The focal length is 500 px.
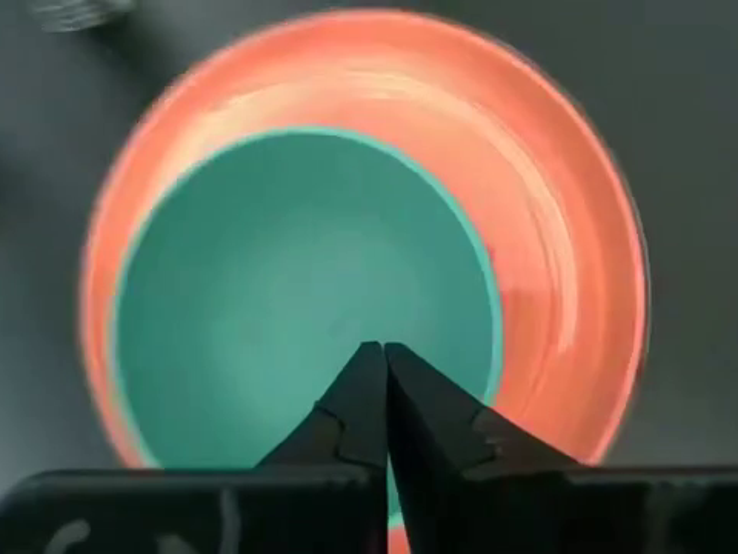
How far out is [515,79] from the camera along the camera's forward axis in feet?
0.725

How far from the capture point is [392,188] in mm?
190

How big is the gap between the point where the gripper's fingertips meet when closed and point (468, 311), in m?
0.077

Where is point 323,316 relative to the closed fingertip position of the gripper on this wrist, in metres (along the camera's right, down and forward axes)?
(-0.025, -0.002, 0.115)

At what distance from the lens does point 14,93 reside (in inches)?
12.78

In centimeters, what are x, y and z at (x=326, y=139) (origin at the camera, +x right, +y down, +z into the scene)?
(-1.6, -5.2, 18.7)

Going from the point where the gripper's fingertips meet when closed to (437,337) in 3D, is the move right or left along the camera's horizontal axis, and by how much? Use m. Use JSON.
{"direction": "right", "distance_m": 0.022}

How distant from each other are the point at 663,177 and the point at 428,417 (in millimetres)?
213

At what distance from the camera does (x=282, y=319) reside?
228mm

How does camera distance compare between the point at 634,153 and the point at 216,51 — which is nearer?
the point at 634,153

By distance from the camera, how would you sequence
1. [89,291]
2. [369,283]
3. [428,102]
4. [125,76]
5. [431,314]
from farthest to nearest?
[125,76] → [89,291] → [428,102] → [369,283] → [431,314]

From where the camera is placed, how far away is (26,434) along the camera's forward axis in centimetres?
30.2

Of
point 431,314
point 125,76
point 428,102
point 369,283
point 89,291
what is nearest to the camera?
point 431,314

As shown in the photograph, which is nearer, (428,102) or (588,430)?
(588,430)

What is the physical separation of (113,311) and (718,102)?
27.9 cm

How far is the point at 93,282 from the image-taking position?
0.882ft

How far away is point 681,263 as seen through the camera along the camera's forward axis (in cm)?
22.8

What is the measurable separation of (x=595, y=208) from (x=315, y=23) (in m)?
0.158

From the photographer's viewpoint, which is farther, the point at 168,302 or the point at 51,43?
the point at 51,43

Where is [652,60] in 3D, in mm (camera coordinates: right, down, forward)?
(131, -100, 237)

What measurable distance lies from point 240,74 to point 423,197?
0.447 feet

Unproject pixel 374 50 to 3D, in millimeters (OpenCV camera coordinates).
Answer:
(2, -110, 242)

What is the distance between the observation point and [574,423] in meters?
0.216

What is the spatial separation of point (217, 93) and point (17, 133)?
169 millimetres

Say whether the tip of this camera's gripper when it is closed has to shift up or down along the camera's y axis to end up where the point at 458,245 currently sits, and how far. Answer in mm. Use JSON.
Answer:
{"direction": "up", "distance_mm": 31}

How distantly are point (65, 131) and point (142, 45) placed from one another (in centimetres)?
7.6

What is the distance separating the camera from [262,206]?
21.1 centimetres
